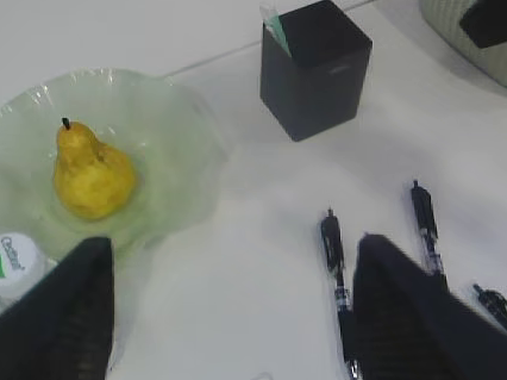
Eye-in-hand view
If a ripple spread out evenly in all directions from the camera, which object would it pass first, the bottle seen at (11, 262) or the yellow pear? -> the bottle
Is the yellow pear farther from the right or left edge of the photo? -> right
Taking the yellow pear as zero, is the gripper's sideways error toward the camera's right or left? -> right
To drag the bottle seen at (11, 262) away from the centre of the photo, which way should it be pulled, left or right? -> left
